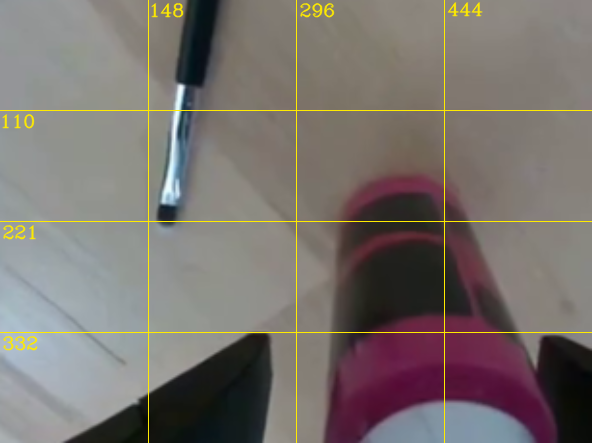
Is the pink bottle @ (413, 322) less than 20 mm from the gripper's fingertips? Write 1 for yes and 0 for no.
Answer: 0
